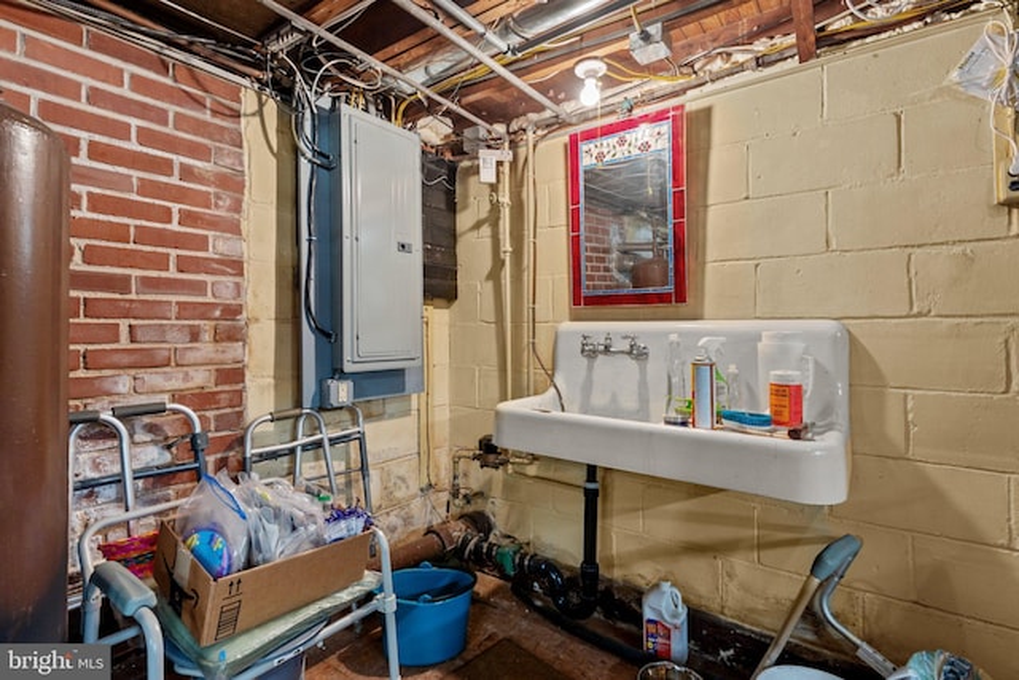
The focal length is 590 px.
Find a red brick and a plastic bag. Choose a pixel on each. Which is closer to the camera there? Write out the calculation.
Red brick: pixel (72, 61), depth ≈ 117.8 cm
Plastic bag: pixel (214, 527), depth ≈ 103.9 cm
Compare the depths: 103.9 < 117.8
Closer: plastic bag
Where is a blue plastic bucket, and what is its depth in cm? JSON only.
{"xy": [432, 613], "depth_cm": 141.7}
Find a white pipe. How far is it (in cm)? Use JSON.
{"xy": [530, 257], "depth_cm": 175.9}
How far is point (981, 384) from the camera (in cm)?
114.8
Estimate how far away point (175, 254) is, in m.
1.320
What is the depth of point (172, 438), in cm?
131.7
